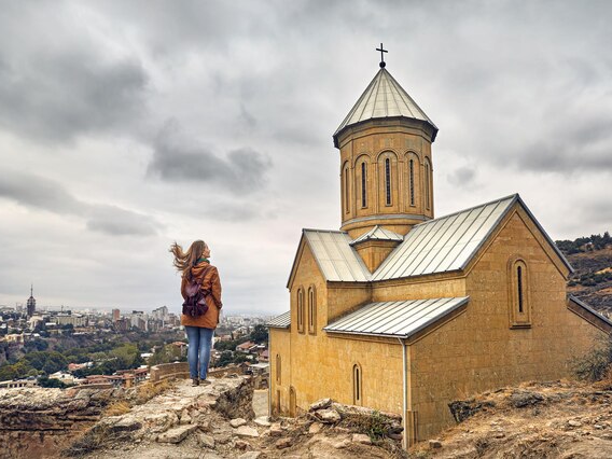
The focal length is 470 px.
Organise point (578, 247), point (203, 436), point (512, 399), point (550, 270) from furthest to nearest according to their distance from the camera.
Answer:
1. point (578, 247)
2. point (550, 270)
3. point (512, 399)
4. point (203, 436)

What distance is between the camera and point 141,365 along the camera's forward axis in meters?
59.0

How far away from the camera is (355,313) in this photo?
15.6 meters

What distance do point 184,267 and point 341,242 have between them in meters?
10.5

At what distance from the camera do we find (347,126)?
19.1 m

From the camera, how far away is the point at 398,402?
11.4 m

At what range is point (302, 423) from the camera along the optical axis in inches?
253

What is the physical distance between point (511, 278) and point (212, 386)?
858cm

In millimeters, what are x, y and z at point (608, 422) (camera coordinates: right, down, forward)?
(4550, 2910, 7092)

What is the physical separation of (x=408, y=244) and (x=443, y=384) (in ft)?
20.1

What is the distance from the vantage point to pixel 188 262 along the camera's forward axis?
8.12 metres

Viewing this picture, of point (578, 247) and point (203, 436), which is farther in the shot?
point (578, 247)

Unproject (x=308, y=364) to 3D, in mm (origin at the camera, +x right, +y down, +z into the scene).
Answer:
(98, 4735, 16625)

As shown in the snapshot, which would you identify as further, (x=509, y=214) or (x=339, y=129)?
(x=339, y=129)

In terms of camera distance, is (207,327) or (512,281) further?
(512,281)

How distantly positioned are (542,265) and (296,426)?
9644mm

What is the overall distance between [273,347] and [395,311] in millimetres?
8652

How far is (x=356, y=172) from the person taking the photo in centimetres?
1907

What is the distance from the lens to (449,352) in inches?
455

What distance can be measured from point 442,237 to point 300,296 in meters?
5.84

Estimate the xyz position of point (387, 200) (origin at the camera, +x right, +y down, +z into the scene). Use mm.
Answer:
(3164, -1110, 18402)

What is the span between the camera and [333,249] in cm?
1747

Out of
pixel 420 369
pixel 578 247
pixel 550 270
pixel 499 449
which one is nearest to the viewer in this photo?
pixel 499 449
